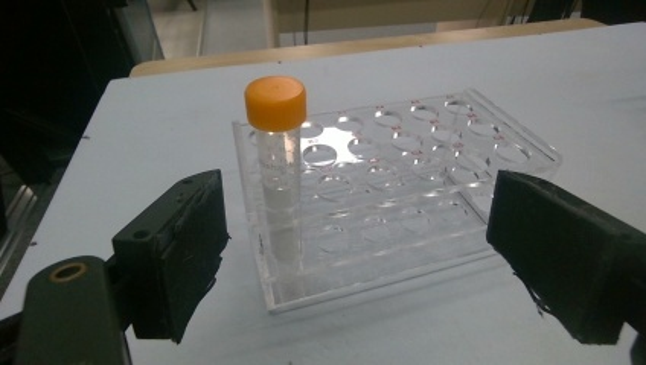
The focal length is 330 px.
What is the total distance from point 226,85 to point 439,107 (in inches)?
10.15

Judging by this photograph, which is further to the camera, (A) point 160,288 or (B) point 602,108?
(B) point 602,108

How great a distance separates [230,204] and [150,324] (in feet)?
0.57

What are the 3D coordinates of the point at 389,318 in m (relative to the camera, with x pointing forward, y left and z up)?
(0.177, -0.036, -0.073)

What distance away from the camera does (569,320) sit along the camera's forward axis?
72mm

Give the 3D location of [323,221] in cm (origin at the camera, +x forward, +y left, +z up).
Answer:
(14.9, 0.0, -1.7)

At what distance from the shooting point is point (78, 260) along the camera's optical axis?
6.3 centimetres

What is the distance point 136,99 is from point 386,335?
1.119 ft

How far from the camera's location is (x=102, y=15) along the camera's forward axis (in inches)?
44.47

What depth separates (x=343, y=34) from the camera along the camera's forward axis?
1602 millimetres

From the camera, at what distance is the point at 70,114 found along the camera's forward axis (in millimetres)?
1190

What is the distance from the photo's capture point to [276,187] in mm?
131

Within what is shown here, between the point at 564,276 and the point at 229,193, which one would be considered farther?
the point at 229,193

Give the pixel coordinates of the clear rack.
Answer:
[396, 189]

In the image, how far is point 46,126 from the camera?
3.814 ft

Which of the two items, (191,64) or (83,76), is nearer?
(191,64)

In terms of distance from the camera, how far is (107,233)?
8.64 inches

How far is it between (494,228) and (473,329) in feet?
0.34
